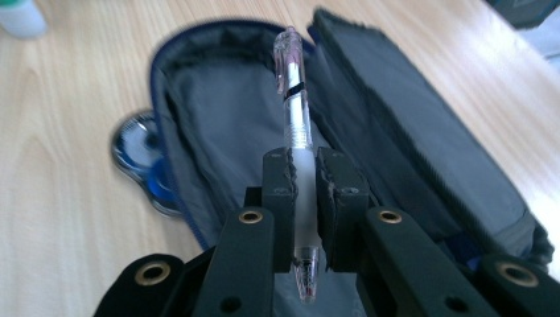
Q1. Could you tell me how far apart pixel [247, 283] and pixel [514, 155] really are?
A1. ~26.6 cm.

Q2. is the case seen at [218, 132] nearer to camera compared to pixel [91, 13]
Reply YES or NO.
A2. YES.

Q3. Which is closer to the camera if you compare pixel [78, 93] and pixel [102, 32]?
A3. Pixel [78, 93].

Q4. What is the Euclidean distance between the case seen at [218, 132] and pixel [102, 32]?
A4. ~13.9 cm.

